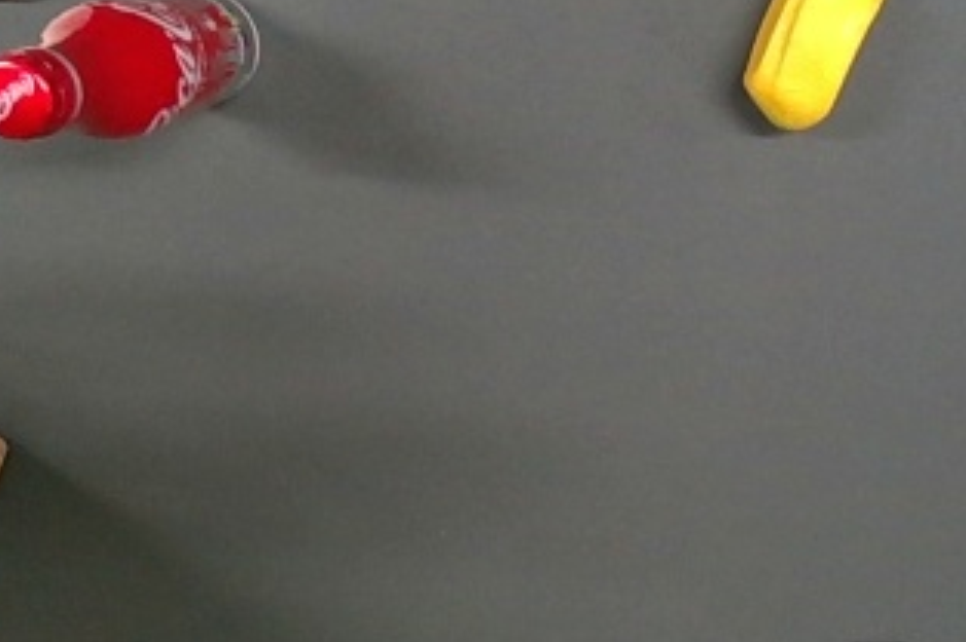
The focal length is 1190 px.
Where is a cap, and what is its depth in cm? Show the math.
Position in the image: (29, 87)
Opposite edges: (24, 50), (24, 137)
Span in the image = 137 − 50 = 87 px
True span ≈ 2.7 cm
Distance from the camera = focal length × true span / span in the image = 1190 × 2.7 / 87 = 36.9 cm
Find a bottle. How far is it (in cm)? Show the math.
Position in the image: (118, 66)
Opposite edges: (107, 2), (121, 137)
Span in the image = √((121 − 107)² + (137 − 2)²) = 136 px
True span ≈ 4.9 cm
Distance from the camera = focal length × true span / span in the image = 1190 × 4.9 / 136 = 42.9 cm
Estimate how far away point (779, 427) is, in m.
0.581
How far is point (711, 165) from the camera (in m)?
0.549
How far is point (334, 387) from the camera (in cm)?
58.1
